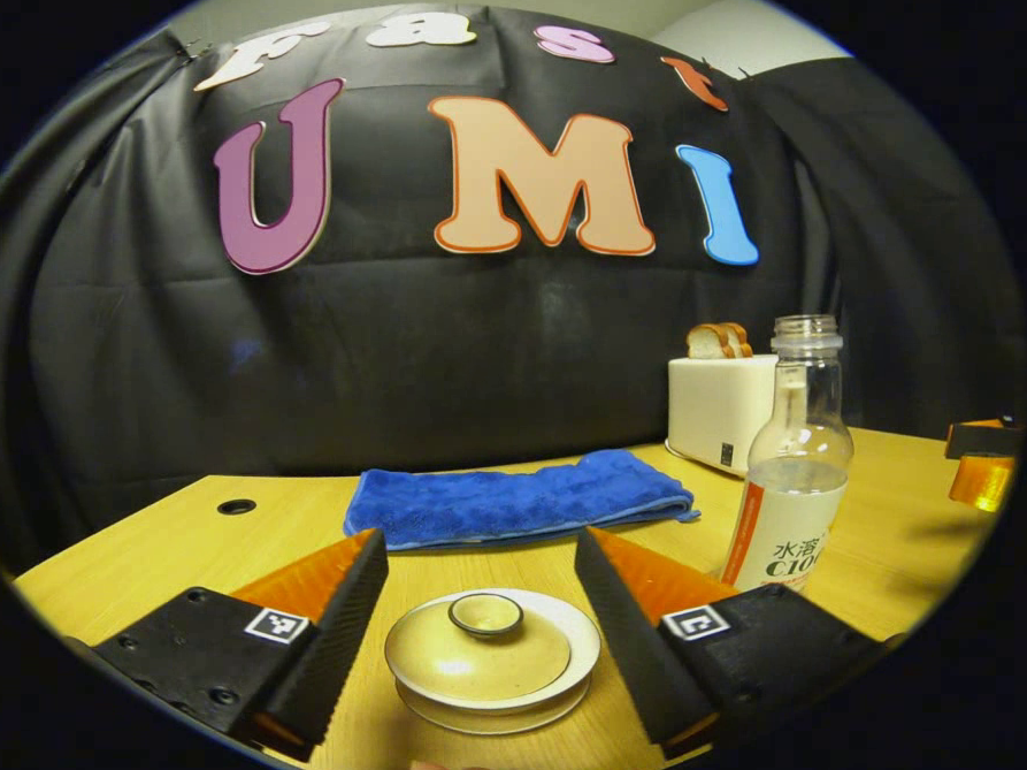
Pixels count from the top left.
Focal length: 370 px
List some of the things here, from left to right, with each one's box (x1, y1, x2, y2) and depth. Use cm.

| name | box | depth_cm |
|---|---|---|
| purple letter U | [214, 79, 344, 274] | 40.4 |
| blue towel | [344, 450, 699, 550] | 32.8 |
| orange letter M | [429, 97, 654, 256] | 42.0 |
| white toaster | [666, 354, 777, 477] | 39.9 |
| blue letter I | [676, 145, 759, 265] | 51.3 |
| bread slice | [687, 322, 752, 359] | 40.2 |

